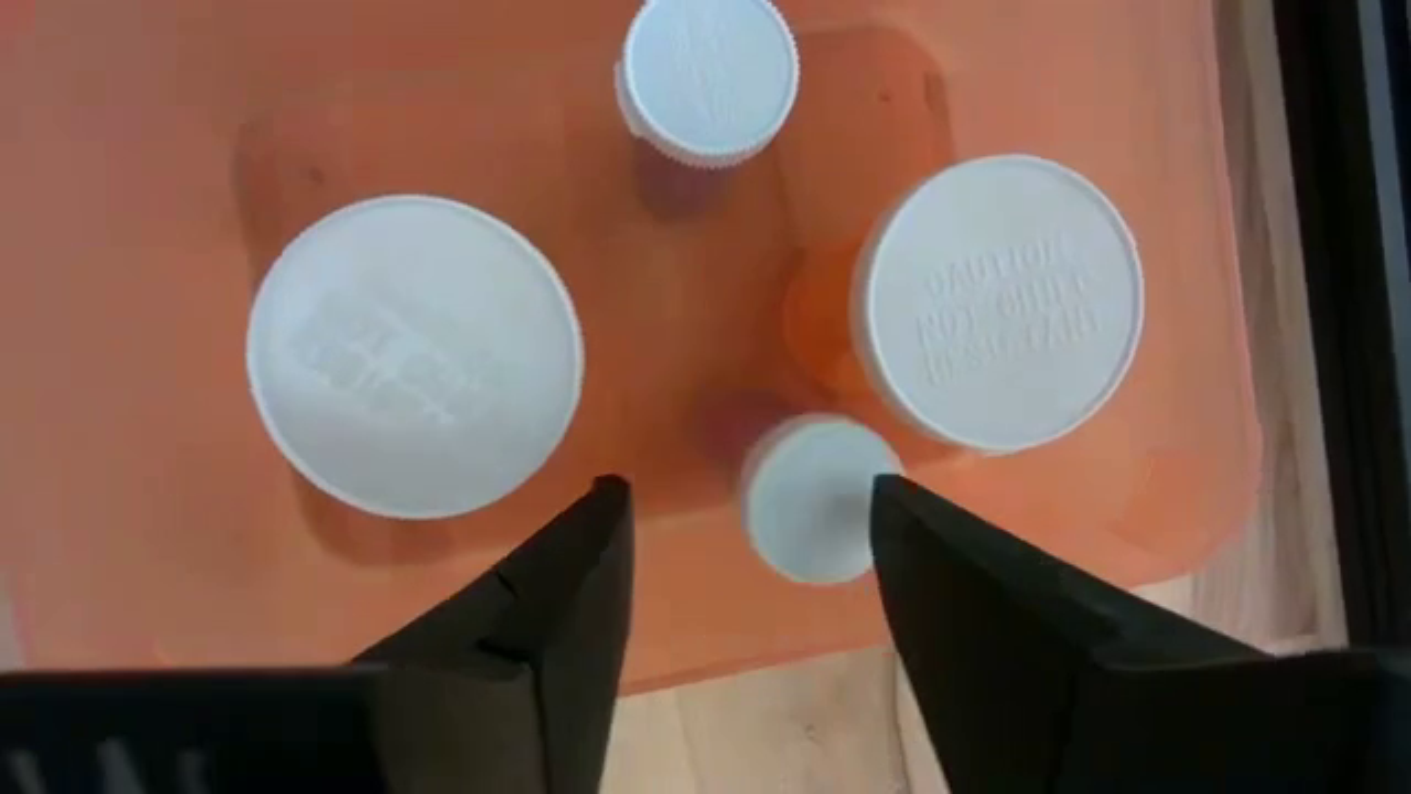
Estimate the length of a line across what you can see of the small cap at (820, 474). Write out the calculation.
Physical span ~ 2.6 cm
Edge pixels: (788, 579), (838, 417)
Apparent span = sqrt((838 - 788)**2 + (579 - 417)**2) = 170 px
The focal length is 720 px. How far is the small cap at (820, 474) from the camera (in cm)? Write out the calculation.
Distance = focal length * physical span / apparent span = 720 * 2.6 / 170 = 11.0 cm
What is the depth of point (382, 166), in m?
0.158
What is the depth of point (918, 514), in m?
0.089
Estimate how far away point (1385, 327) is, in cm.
17.1
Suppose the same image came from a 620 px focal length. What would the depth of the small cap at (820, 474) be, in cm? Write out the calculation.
Distance = focal length * physical span / apparent span = 620 * 2.6 / 170 = 9.5 cm
